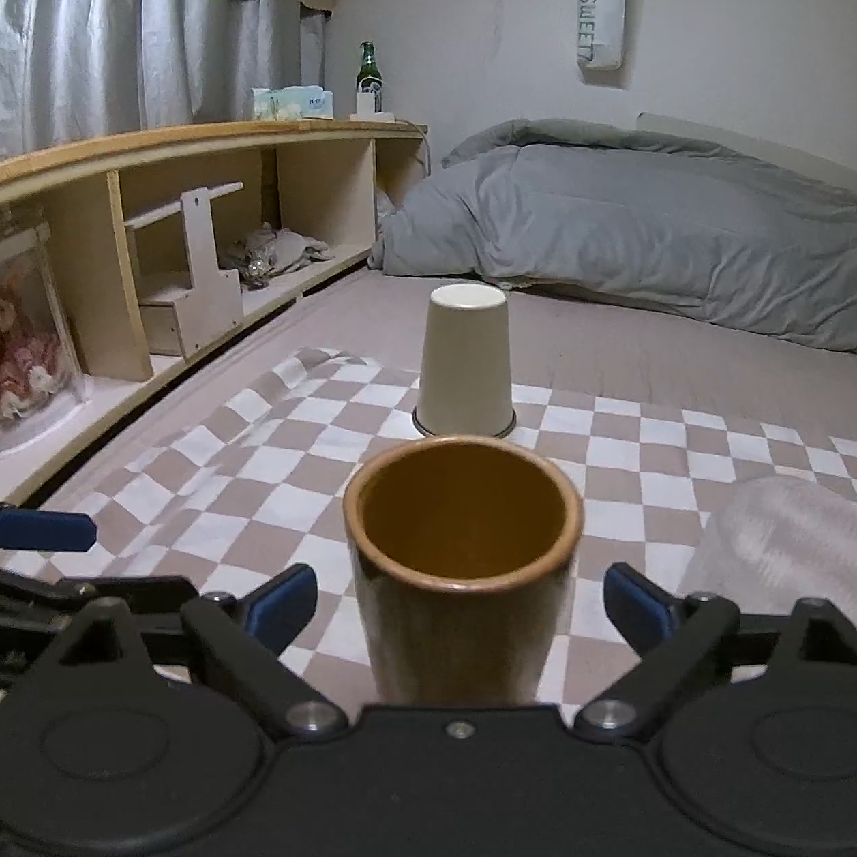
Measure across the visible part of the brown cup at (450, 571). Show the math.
Real size ~ 5.8 cm
Opposite edges: (354, 571), (568, 571)
Size in pixels = 568 - 354 = 214 px
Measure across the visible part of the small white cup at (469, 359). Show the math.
Real size ~ 6.4 cm
Opposite edges: (423, 358), (509, 360)
Size in pixels = sqrt((509 - 423)**2 + (360 - 358)**2) = 86 px
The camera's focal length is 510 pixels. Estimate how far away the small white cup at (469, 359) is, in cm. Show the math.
Distance = focal length * real size / size in pixels = 510 * 6.4 / 86 = 38.0 cm
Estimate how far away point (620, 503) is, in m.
0.328
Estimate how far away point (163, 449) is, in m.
0.390
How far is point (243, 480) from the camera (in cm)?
33.3
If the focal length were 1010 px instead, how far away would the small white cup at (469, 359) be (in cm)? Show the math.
Distance = focal length * real size / size in pixels = 1010 * 6.4 / 86 = 75.2 cm
